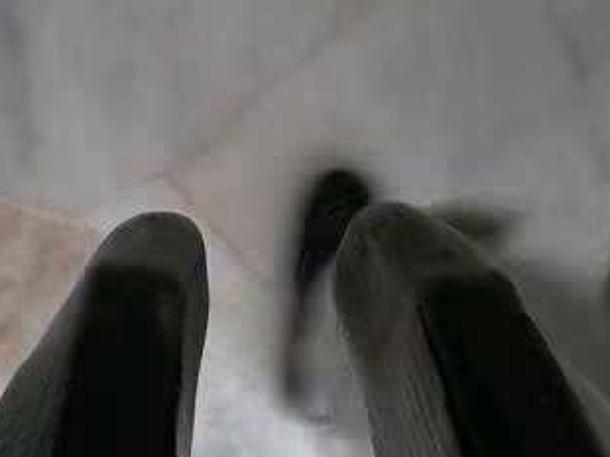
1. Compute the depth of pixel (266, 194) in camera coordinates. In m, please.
0.664 m
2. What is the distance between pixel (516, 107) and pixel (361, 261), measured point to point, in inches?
23.7 in
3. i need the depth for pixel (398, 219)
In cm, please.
9.5 cm
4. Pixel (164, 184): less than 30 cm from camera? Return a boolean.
false
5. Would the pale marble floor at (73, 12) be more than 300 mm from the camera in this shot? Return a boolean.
true
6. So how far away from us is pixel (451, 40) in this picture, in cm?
65.3 cm
